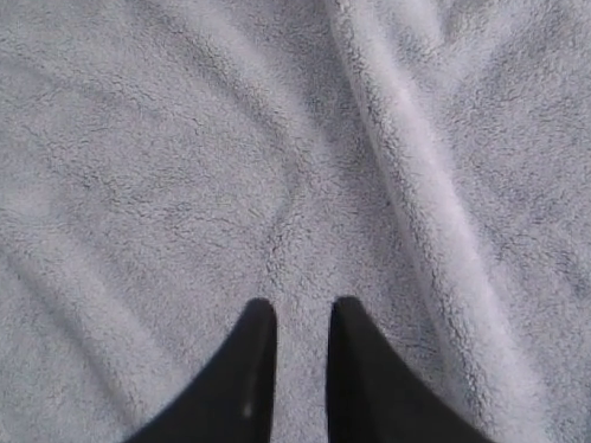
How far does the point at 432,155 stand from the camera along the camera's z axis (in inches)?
9.15

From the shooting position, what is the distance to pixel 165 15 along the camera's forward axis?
26.3 centimetres

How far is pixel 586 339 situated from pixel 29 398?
0.230m

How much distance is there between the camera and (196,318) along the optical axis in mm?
245

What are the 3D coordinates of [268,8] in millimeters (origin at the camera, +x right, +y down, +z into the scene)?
(-12, -96, 258)

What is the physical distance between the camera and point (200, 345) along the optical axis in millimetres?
242

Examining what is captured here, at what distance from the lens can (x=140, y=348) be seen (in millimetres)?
252

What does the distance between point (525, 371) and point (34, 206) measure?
21.5 cm

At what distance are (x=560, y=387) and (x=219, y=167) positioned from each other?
0.518 feet

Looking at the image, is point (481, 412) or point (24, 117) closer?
point (481, 412)

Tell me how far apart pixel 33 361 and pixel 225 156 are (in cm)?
12.3

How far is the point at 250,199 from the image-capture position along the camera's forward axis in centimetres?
24.3

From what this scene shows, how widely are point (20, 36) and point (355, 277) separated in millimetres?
189

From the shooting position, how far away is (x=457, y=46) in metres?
0.239

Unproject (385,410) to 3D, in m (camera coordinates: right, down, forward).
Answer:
(0.012, 0.025, 0.079)

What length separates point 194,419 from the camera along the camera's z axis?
0.076m

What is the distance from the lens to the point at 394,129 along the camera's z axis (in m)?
0.228

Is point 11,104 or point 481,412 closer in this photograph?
point 481,412

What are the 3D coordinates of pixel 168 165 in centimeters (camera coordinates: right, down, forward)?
(-5.5, -2.5, 25.6)

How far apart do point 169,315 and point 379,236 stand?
3.69 inches
